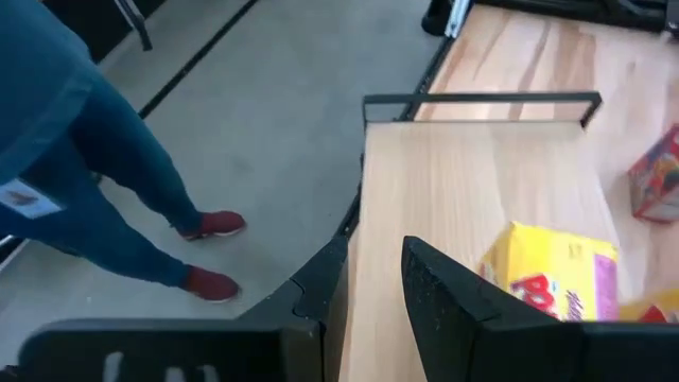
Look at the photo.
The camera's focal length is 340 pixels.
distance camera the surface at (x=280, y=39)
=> 207.5cm.
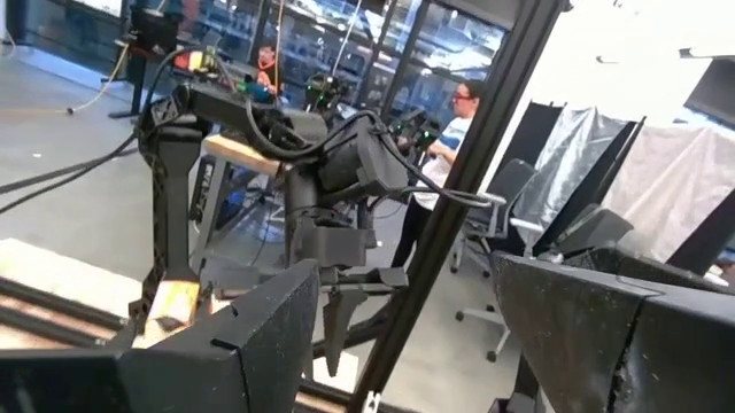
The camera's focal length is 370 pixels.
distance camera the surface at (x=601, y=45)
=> 323.5cm.
